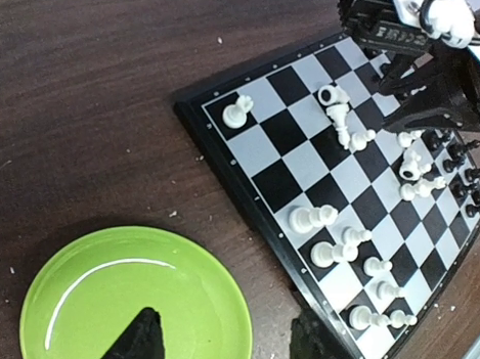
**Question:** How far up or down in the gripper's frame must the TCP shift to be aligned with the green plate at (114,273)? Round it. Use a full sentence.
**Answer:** In gripper coordinates, the vertical correction needed to align with the green plate at (114,273) is 7 centimetres down.

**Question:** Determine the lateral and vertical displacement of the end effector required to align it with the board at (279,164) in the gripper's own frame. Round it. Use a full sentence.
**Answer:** To center the board at (279,164) on the tool axis, the gripper moves 4 centimetres right and 3 centimetres down.

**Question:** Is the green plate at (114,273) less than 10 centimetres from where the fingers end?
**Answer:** No

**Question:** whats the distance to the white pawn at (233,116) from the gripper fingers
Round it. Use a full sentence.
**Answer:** The gap from the gripper tips to the white pawn at (233,116) is around 18 centimetres.

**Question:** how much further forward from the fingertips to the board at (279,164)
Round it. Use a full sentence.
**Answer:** Along where the gripper points, the separation between its tips and the board at (279,164) is 17 centimetres.

